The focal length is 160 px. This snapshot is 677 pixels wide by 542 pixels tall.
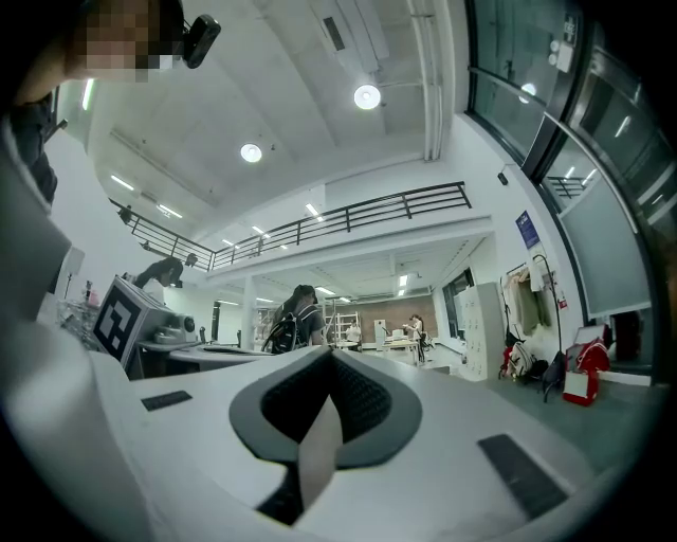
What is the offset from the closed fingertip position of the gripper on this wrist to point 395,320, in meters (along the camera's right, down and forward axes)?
(2.255, 1.872, 5.562)

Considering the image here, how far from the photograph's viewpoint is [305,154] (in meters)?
4.019

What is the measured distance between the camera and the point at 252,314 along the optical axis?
348.9 centimetres

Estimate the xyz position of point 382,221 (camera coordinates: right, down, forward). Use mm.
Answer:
(944, -952, 3072)

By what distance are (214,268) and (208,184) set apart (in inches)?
118.08

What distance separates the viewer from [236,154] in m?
3.653

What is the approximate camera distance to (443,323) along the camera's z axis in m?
5.225

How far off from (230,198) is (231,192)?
293 millimetres

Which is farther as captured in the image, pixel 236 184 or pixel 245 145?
pixel 236 184

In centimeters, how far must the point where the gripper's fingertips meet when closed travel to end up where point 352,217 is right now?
346.9

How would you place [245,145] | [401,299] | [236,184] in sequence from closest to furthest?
1. [245,145]
2. [236,184]
3. [401,299]

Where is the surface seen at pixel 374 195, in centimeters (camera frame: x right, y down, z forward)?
(91.0, -169.8, 343.1)

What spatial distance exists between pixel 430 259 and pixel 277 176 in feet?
16.652

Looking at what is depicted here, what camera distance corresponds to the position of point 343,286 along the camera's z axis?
5328 mm

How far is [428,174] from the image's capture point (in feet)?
10.135

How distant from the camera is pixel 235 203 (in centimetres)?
490.6

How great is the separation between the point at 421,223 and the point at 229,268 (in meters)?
4.853

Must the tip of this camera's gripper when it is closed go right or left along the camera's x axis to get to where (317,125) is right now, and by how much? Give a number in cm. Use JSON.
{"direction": "left", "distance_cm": 44.3}

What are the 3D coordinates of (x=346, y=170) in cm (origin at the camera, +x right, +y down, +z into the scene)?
(28.2, -250.5, 370.4)

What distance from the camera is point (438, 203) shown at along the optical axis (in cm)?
276.5

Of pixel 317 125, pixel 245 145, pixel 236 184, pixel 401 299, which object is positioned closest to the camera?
pixel 245 145

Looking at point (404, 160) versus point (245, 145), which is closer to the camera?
point (245, 145)

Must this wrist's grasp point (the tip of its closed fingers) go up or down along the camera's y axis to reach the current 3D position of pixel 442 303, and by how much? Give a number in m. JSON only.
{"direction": "down", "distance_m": 1.274}

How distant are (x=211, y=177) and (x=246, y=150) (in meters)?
2.503

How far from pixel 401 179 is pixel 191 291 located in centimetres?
733.3

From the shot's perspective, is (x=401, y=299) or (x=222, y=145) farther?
(x=401, y=299)

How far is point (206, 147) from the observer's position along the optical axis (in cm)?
321.3
